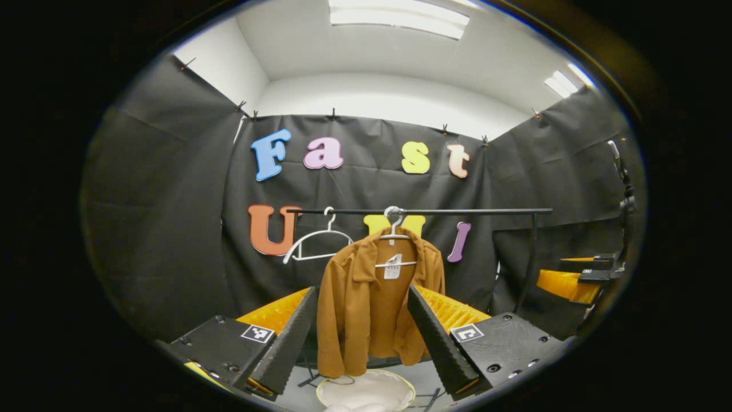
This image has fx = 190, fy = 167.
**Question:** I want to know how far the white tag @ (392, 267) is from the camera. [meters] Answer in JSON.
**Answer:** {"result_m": 0.496}

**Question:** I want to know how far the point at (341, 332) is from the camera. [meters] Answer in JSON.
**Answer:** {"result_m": 0.409}

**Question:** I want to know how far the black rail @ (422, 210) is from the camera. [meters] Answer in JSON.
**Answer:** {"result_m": 0.454}

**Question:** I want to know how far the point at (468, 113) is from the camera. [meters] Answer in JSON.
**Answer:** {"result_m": 1.312}

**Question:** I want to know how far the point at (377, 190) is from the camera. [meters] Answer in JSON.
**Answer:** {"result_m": 0.923}

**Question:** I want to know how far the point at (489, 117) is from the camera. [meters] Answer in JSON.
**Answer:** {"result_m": 1.315}

